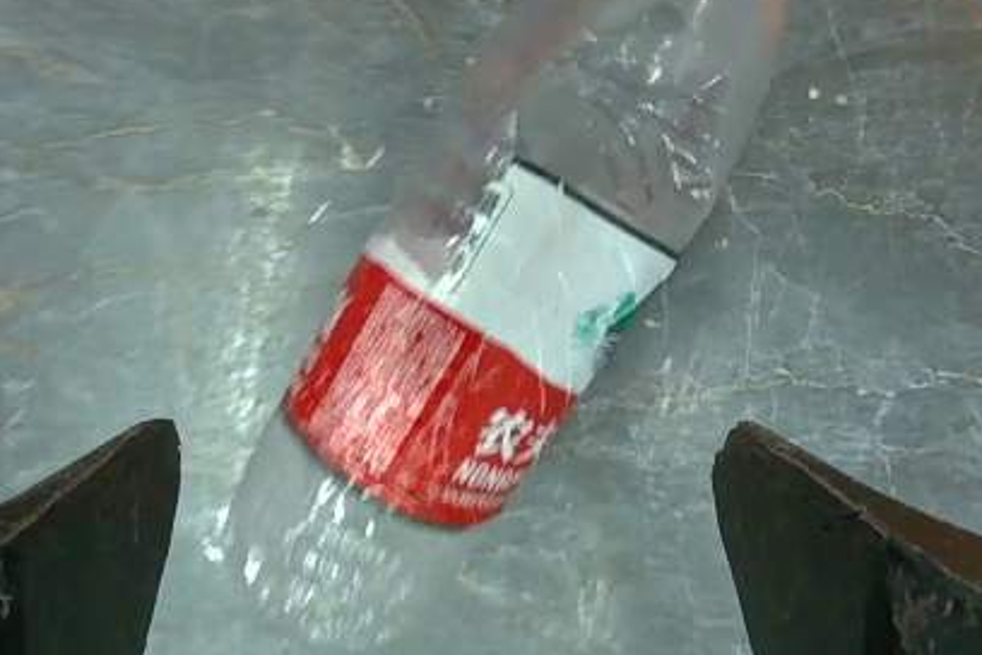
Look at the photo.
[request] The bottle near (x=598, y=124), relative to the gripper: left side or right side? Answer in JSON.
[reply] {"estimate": "right"}
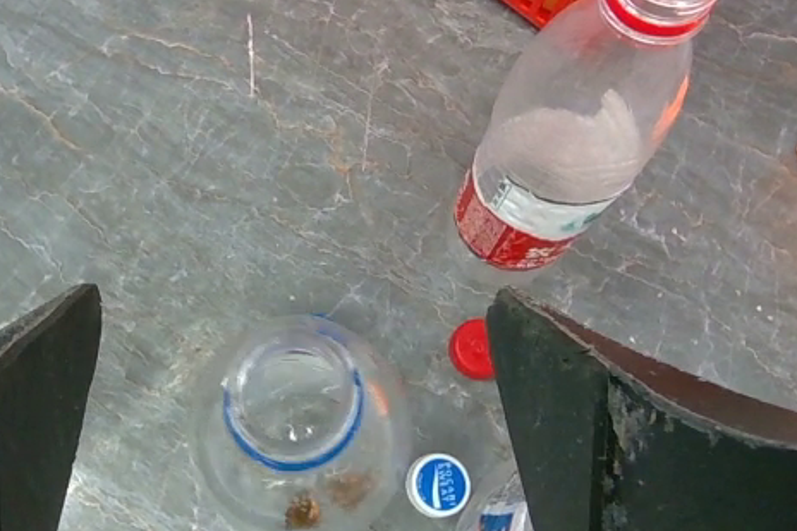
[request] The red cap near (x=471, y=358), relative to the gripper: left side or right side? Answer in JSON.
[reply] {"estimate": "right"}
